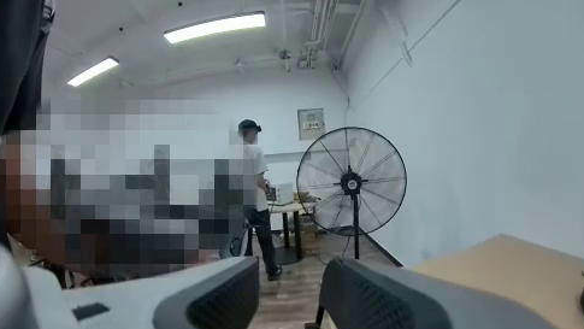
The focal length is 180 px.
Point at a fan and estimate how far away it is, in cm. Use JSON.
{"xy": [351, 172], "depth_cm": 130.0}
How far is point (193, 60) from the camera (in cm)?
274.1
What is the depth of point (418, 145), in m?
1.457
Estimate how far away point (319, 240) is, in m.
2.904
